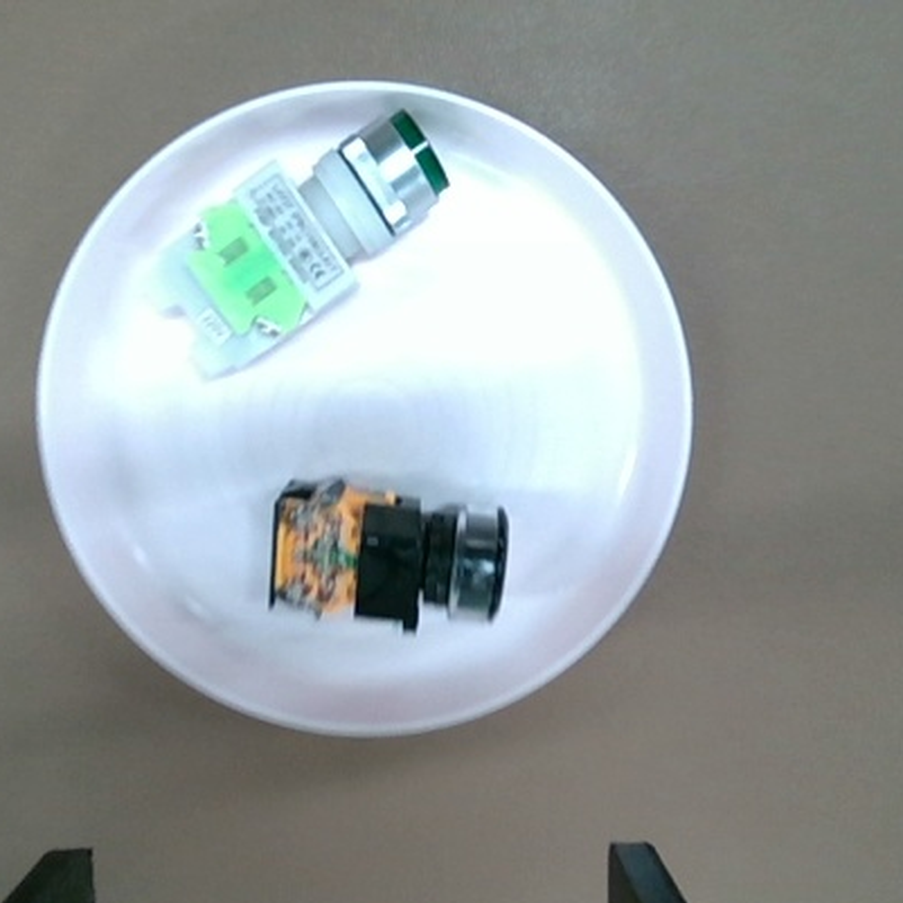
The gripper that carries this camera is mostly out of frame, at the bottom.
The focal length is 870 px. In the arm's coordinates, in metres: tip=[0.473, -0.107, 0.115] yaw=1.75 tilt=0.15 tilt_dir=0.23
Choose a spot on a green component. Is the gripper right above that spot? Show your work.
Green component: pixel (239, 271)
Where the gripper would land: (367, 631)
Error right in the image ≈ -0.030 m
Error up in the image ≈ 0.110 m
Image right, in the arm's axes = (cos(yaw), sin(yaw)) = (cos(1.75), sin(1.75)) = (-0.178, 0.984)
Image up, in the arm's axes = (-sin(yaw), cos(yaw)) = (-0.984, -0.178)
Move = error right * image right + error up * image up = -0.030 * (-0.178, 0.984) + 0.110 * (-0.984, -0.178) = (-0.103, -0.049) m
New position = tip + move = (0.473, -0.107) + (-0.103, -0.049) = (0.370, -0.156) m
Length of the move = sqrt((-0.103)^2 + (-0.049)^2) = 0.114 m
Lined up (within 0.02 m)? 0.114 >= 0.02, so no
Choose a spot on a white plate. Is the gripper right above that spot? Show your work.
White plate: pixel (501, 365)
Where the gripper would land: (367, 631)
Error right in the image ≈ 0.041 m
Error up in the image ≈ 0.083 m
Image right, in the arm's axes = (cos(yaw), sin(yaw)) = (cos(1.75), sin(1.75)) = (-0.178, 0.984)
Image up, in the arm's axes = (-sin(yaw), cos(yaw)) = (-0.984, -0.178)
Move = error right * image right + error up * image up = 0.041 * (-0.178, 0.984) + 0.083 * (-0.984, -0.178) = (-0.089, 0.026) m
New position = tip + move = (0.473, -0.107) + (-0.089, 0.026) = (0.384, -0.081) m
Length of the move = sqrt((-0.089)^2 + 0.026^2) = 0.093 m
Lined up (within 0.02 m)? 0.093 >= 0.02, so no
